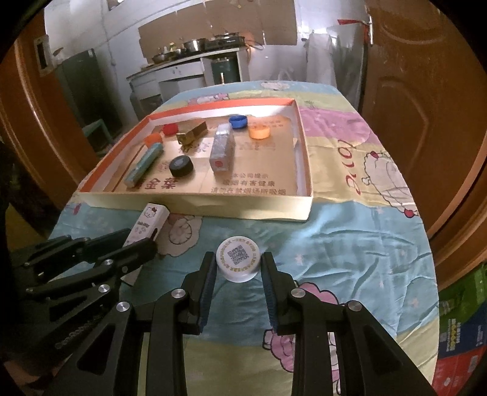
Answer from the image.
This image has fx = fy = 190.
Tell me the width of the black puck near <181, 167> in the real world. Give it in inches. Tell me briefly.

Best guess: 1.1 inches.

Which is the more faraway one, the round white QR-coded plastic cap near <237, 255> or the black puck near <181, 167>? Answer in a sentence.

That's the black puck.

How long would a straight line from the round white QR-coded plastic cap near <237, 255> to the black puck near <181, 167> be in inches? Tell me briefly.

Looks like 5.6 inches.

